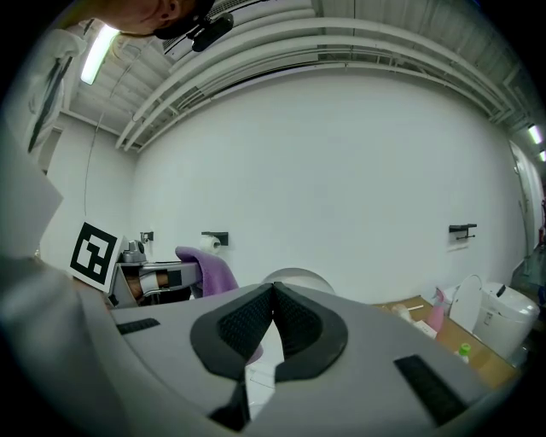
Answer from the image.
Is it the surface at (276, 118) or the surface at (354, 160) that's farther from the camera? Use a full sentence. As for the surface at (276, 118) and the surface at (354, 160), the farther away is the surface at (276, 118).
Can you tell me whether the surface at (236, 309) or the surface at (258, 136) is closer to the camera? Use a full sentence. Checking the surface at (236, 309) against the surface at (258, 136), the one with less depth is the surface at (236, 309).
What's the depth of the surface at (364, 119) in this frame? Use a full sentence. The camera sees the surface at (364, 119) at a depth of 25in.
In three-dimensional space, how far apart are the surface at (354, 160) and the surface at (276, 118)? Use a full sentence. The direct distance between the surface at (354, 160) and the surface at (276, 118) works out to 25in.
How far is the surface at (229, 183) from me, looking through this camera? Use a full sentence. The distance from the camera to the surface at (229, 183) is 35in.
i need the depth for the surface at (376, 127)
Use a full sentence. The z-distance from the camera to the surface at (376, 127) is 24in.
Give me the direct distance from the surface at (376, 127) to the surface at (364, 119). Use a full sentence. The Euclidean distance from the surface at (376, 127) to the surface at (364, 119) measures 4in.
